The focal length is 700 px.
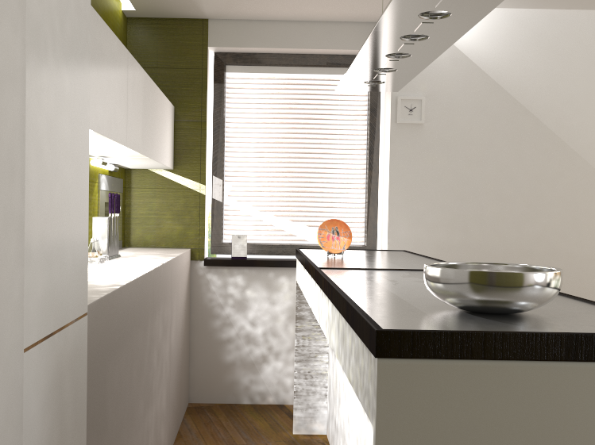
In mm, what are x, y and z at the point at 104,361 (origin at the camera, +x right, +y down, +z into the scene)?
(-597, 430, 2147)

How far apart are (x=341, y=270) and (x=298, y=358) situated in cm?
163

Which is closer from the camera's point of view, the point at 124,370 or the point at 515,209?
the point at 124,370

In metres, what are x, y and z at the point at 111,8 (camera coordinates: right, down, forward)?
(-1.14, -1.32, 4.31)

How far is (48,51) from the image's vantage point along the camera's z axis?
4.99 ft

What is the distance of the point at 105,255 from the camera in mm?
3534

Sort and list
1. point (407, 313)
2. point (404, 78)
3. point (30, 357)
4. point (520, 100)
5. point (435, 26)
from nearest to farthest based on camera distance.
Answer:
point (30, 357) → point (407, 313) → point (435, 26) → point (404, 78) → point (520, 100)

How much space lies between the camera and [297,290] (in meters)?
4.25

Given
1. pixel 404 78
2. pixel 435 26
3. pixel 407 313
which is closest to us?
pixel 407 313

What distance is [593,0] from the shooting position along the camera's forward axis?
15.3 ft

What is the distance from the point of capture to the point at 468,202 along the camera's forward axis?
4850 mm

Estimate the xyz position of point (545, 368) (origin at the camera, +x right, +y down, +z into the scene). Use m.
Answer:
(0.47, 0.28, 1.36)

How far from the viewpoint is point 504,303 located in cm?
155

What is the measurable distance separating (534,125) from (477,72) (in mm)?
526

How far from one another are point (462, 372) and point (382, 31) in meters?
1.47

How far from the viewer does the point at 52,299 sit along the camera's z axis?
1.58 m

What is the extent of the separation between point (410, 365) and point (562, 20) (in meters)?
4.19

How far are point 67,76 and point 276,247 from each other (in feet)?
11.3

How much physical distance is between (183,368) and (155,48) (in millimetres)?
2176

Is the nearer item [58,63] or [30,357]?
[30,357]

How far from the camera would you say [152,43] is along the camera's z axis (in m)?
4.82

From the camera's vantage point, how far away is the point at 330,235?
361 centimetres

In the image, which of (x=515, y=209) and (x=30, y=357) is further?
(x=515, y=209)
